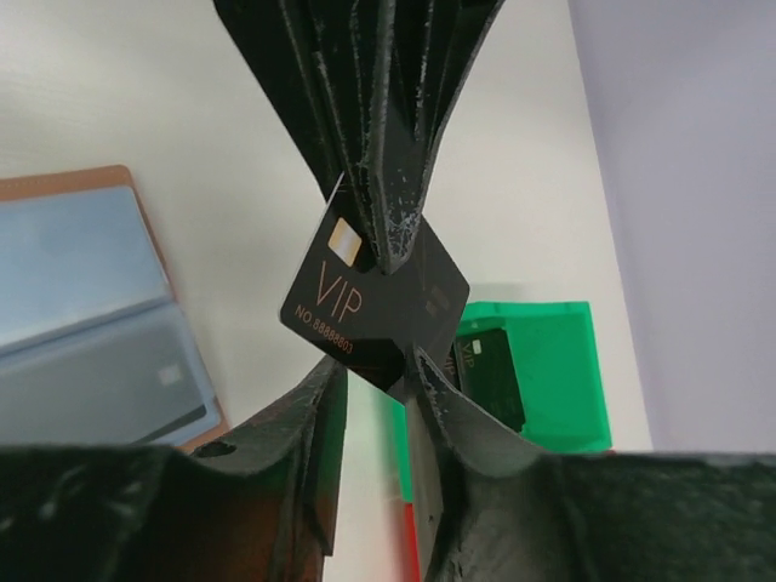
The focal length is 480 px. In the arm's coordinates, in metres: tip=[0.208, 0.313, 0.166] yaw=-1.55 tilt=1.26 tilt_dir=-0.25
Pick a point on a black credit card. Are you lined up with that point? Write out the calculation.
Black credit card: pixel (361, 315)
Going straight down, the gripper lands at: (376, 359)
Offset right in the image ≈ -0.019 m
Offset up in the image ≈ 0.007 m
Image right, in the arm's axes = (cos(yaw), sin(yaw)) = (cos(-1.55), sin(-1.55)) = (0.021, -1.000)
Image up, in the arm's axes = (-sin(yaw), cos(yaw)) = (1.000, 0.021)
Move = offset right × image right + offset up × image up = -0.019 × (0.021, -1.000) + 0.007 × (1.000, 0.021) = (0.007, 0.019) m
New position = tip + move = (0.208, 0.313) + (0.007, 0.019) = (0.215, 0.332) m
Distance to move = √(0.007² + 0.019²) = 0.02025 m
Lined up (within 0.02 m)? 0.02025 ≥ 0.02, so no
